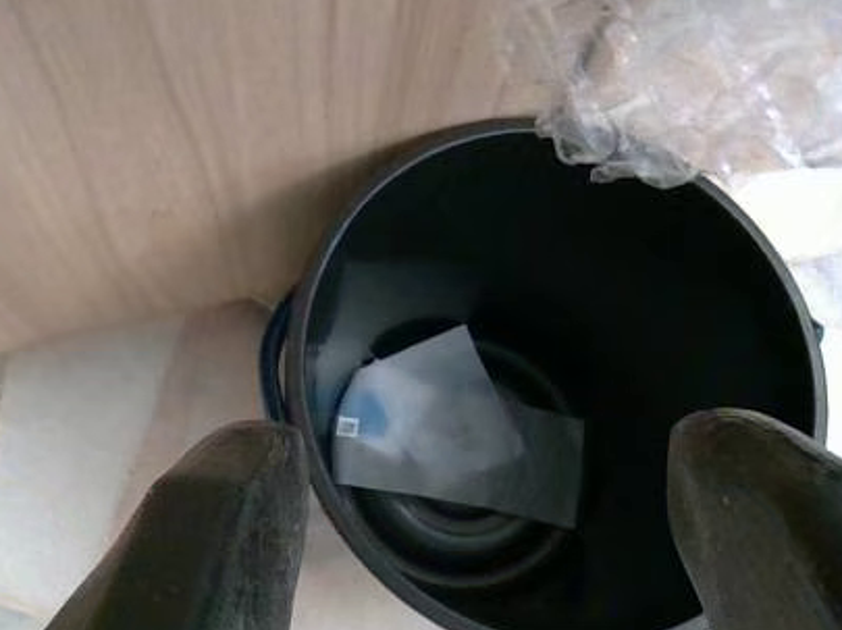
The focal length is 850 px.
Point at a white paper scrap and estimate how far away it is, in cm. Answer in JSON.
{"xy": [452, 431], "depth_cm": 68.9}
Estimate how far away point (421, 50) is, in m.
0.392
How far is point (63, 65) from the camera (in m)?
0.324
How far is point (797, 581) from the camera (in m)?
0.071
